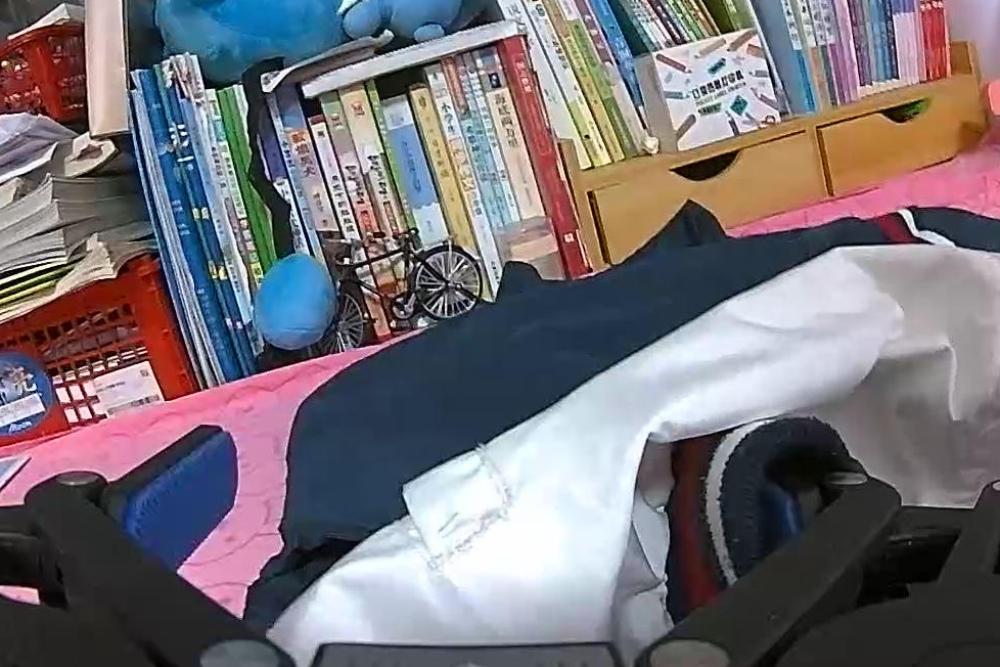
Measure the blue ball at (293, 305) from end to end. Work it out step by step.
Real span ≈ 7.6 cm
Edges: (272, 343), (318, 262)
Span in pixels = √((318 - 272)² + (343 - 262)²) = 93 px
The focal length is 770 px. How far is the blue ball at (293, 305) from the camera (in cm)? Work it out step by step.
Distance from the camera = focal length · real span / span in pixels = 770 · 7.6 / 93 = 62.9 cm
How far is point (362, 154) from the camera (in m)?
0.66
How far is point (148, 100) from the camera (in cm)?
58.6
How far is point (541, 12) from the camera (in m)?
0.70
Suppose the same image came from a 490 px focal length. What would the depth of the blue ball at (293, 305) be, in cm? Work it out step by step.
Distance from the camera = focal length · real span / span in pixels = 490 · 7.6 / 93 = 40.0 cm
